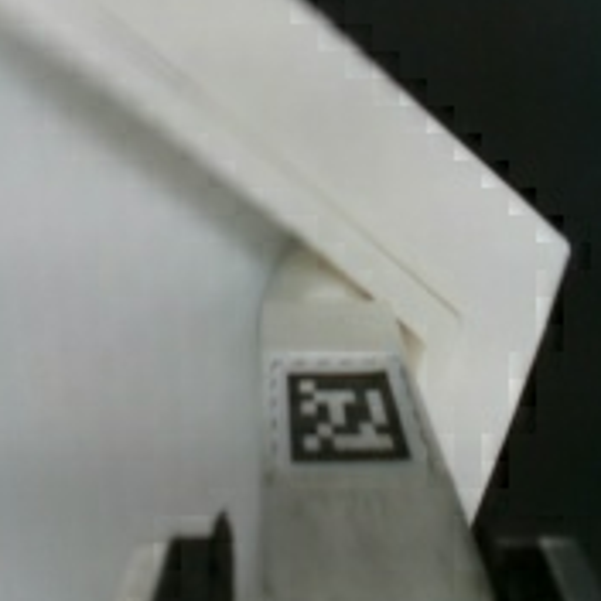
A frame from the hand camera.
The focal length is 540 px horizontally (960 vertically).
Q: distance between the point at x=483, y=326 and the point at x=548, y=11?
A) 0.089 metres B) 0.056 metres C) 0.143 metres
B)

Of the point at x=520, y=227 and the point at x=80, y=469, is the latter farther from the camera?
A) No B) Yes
B)

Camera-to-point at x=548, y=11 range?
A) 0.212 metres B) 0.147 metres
B)

